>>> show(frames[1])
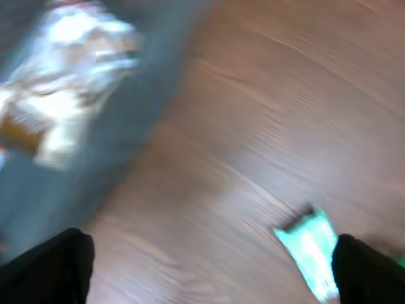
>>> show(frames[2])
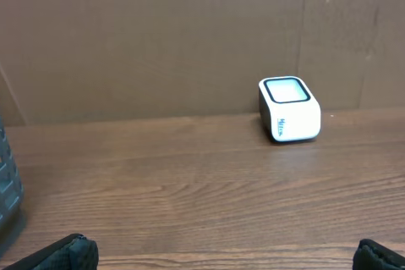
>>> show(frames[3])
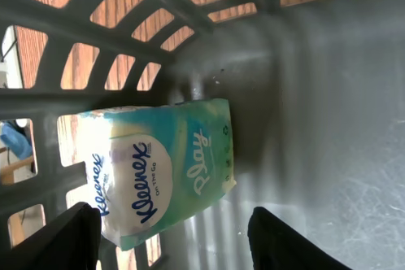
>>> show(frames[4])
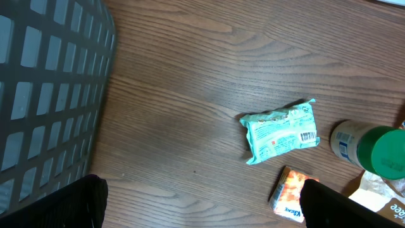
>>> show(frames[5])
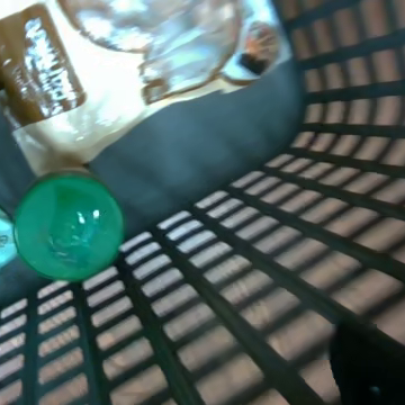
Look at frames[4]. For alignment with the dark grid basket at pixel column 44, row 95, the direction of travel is left.
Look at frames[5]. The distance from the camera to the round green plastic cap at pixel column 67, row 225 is 8.6 in.
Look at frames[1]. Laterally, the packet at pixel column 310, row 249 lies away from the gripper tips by 5.5 in to the right.
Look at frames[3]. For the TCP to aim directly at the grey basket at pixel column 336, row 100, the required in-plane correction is 3.1 in to the right and 1.1 in up.
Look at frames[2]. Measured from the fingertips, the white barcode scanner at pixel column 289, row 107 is 16.0 in away.
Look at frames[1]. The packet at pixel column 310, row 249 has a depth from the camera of 16.3 in.
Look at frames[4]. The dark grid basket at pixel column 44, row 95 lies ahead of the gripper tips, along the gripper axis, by 3.1 in.
